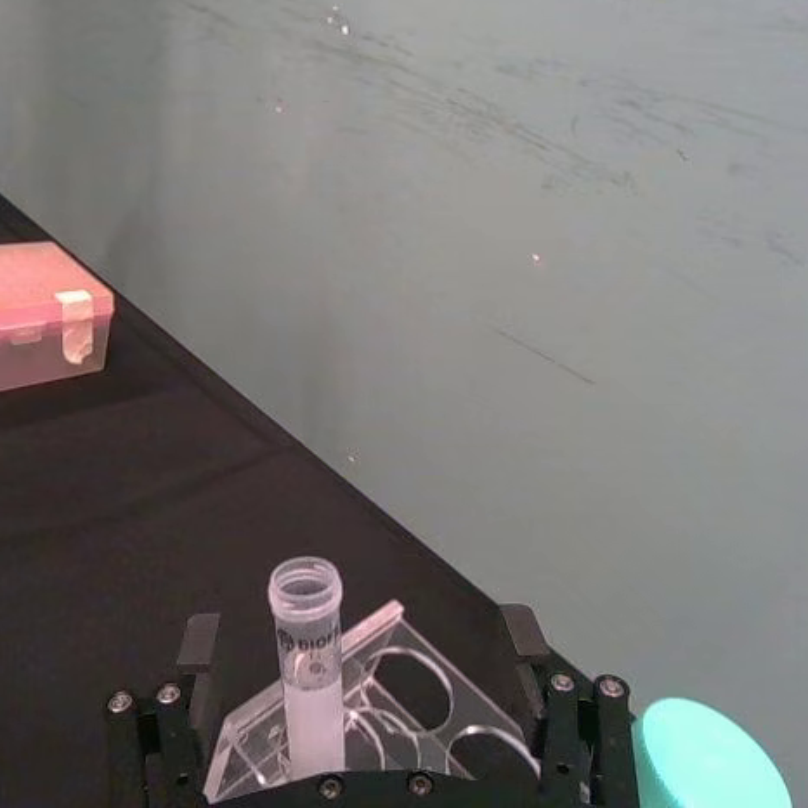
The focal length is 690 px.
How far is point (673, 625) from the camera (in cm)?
66.0
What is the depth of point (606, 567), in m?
0.693
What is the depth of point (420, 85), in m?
0.696
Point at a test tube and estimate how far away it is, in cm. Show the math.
Location: (304, 590)
Endpoints: (282, 668), (341, 667)
Apparent size = √((341 - 282)² + (668 - 667)²) = 59 px
Physical size ≈ 1.5 cm
Depth = focal length · physical size / apparent size = 690 · 1.5 / 59 = 17.5 cm
